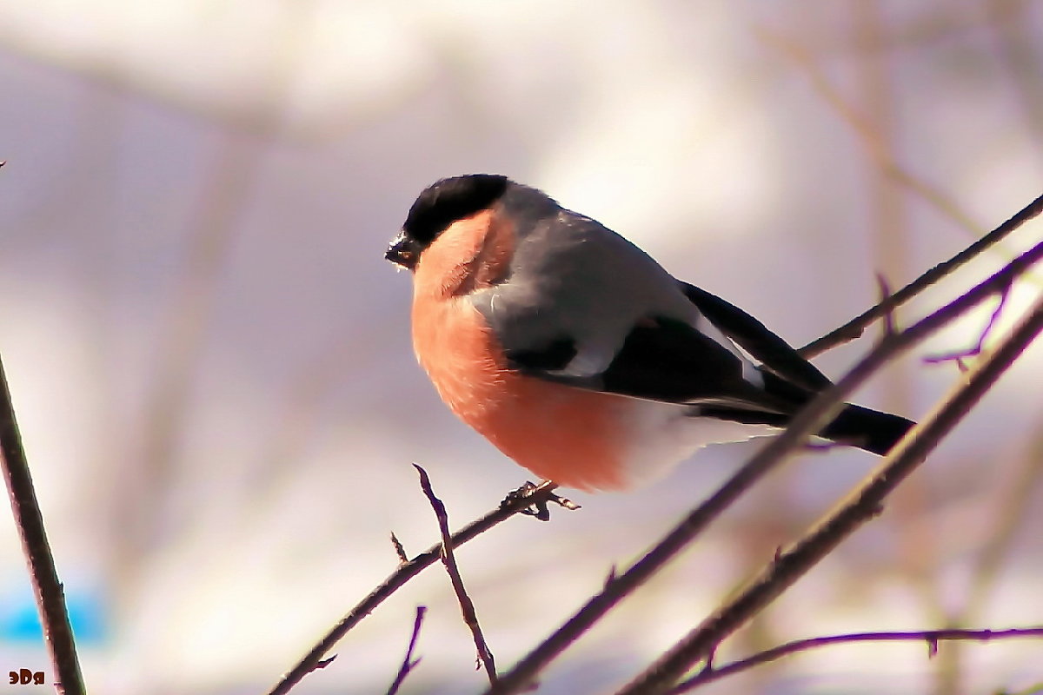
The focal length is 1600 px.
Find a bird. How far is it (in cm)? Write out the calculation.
Position in the image: (589, 340)
Endpoints: (385, 254), (881, 453)
Size in pixels = √((881 − 385)² + (453 − 254)²) = 534 px
True size ≈ 14.2 cm
Distance from the camera = focal length × true size / size in pixels = 1600 × 14.2 / 534 = 42.5 cm
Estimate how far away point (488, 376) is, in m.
0.423
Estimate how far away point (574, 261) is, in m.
0.435
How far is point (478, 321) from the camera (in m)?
0.431
